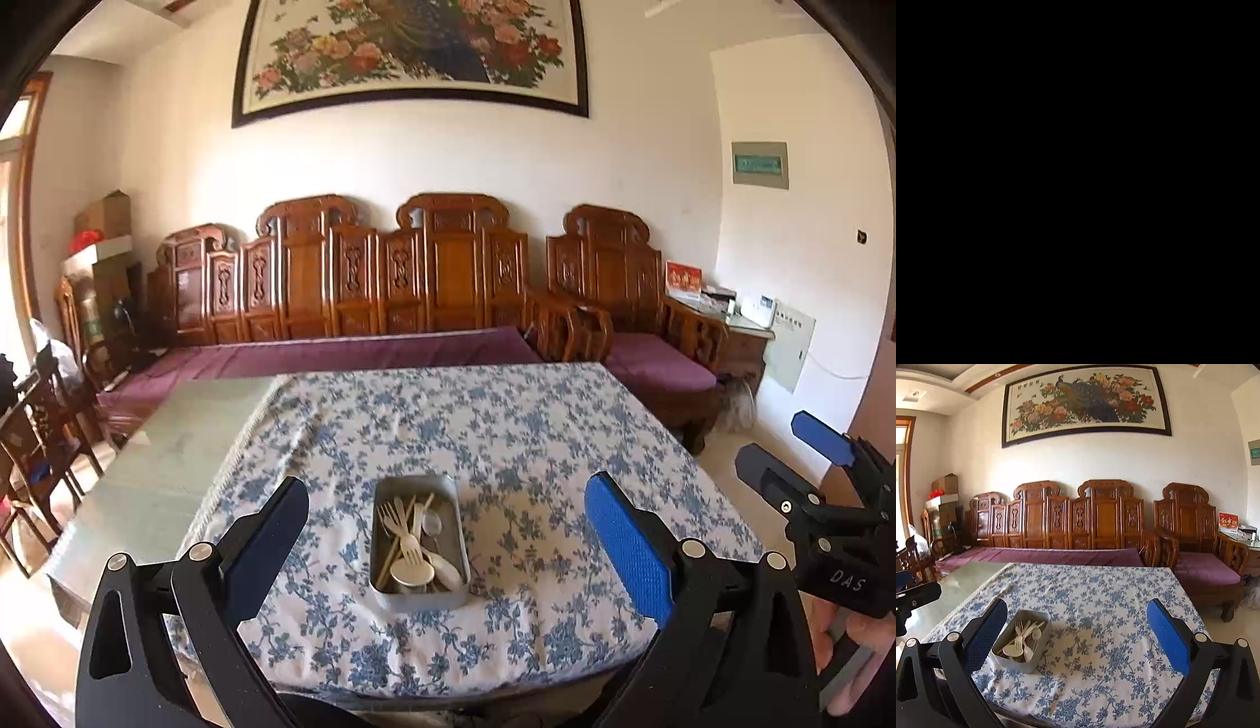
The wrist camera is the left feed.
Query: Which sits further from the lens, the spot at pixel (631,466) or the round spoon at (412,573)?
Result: spot at pixel (631,466)
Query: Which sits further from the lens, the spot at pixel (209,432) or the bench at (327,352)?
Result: bench at (327,352)
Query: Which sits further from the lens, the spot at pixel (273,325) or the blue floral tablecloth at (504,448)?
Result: spot at pixel (273,325)
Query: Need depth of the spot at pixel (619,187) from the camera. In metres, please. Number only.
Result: 1.451
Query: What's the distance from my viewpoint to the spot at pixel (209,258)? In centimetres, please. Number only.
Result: 139.2
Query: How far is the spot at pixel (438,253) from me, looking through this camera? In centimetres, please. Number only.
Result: 150.2
